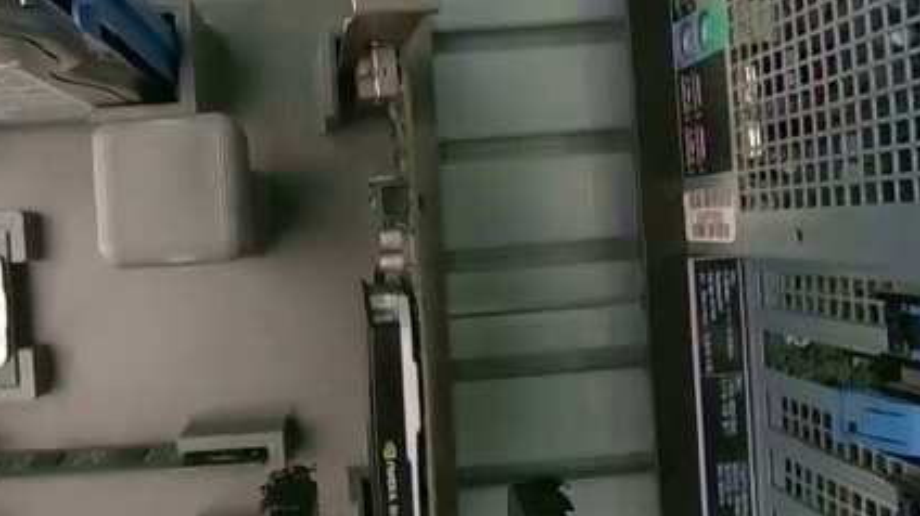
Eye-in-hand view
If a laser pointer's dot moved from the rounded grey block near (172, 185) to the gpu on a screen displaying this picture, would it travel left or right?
Right.

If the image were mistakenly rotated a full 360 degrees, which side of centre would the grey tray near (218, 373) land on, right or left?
Left.

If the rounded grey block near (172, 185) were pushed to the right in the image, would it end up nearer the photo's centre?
Yes.

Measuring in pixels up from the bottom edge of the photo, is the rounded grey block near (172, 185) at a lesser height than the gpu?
No.

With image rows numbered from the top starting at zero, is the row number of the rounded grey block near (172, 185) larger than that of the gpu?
No.

